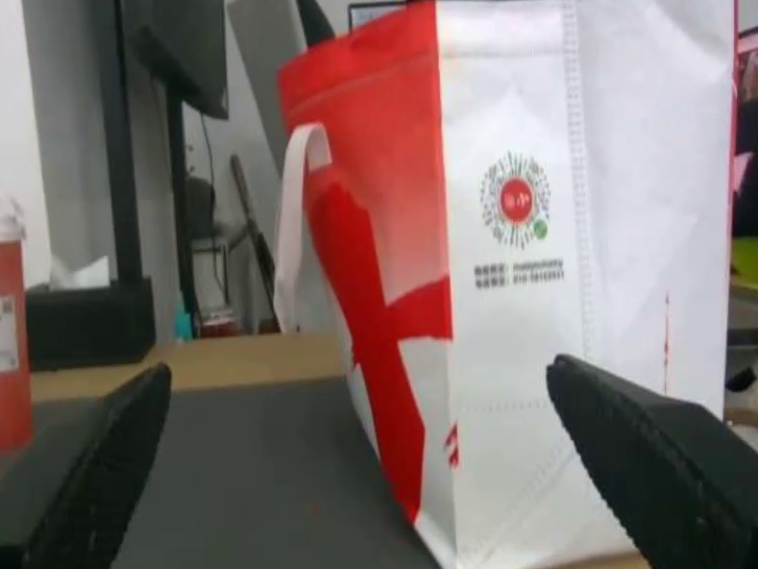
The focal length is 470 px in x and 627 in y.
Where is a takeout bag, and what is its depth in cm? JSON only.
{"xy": [506, 198], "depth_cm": 28.1}
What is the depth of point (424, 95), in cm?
28.9
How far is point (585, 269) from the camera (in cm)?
28.3
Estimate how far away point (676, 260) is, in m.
0.288
